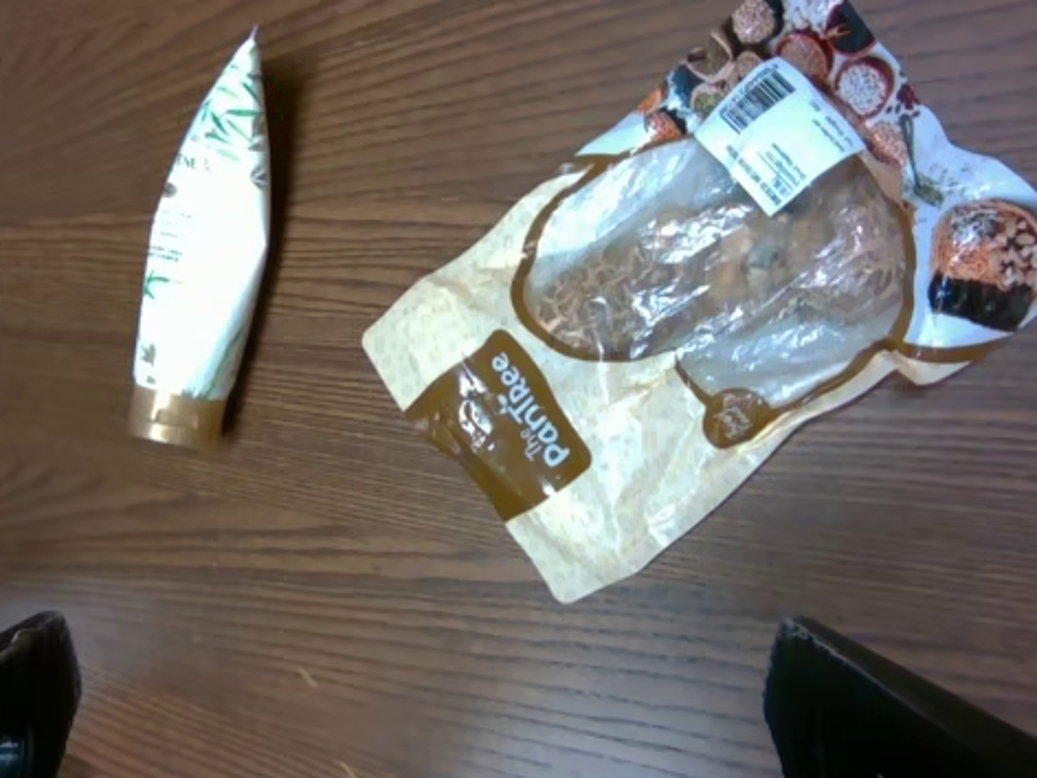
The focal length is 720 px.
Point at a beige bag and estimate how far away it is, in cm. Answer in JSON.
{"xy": [772, 251], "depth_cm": 25.3}
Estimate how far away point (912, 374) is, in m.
0.239
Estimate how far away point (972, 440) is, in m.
0.248
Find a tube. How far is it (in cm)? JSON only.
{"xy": [207, 253], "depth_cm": 36.1}
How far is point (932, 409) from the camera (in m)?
0.253
